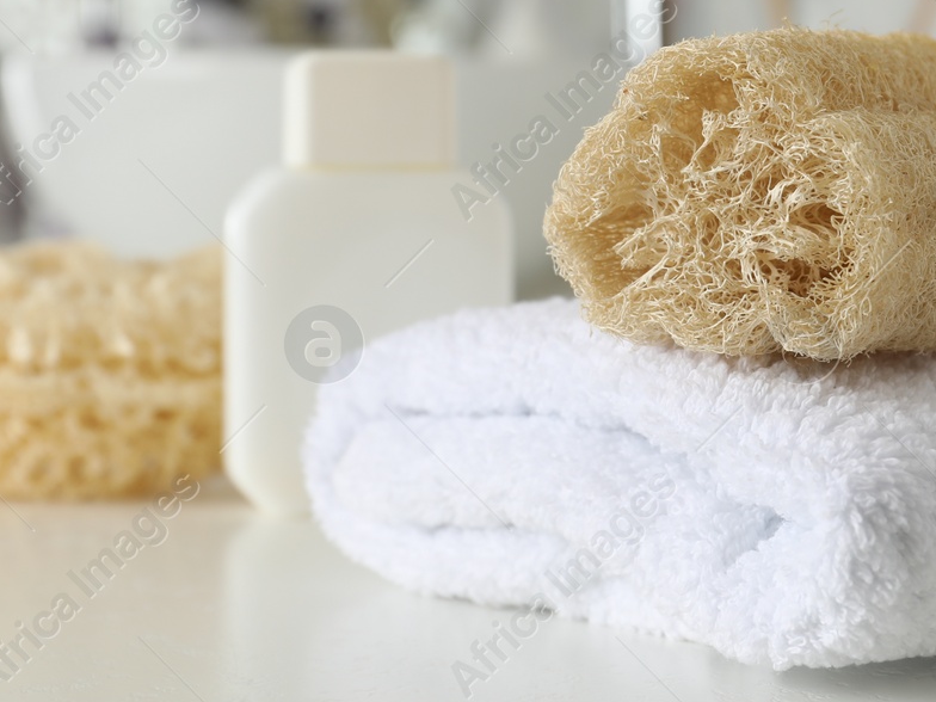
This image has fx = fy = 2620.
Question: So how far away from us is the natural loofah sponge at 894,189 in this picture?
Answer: about 50.2 cm

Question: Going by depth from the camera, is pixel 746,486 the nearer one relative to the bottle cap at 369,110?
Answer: yep

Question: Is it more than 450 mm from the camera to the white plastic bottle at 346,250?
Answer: yep

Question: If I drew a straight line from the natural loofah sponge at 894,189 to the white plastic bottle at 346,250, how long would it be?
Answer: about 19.0 cm

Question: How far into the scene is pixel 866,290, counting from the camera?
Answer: about 50.0 cm

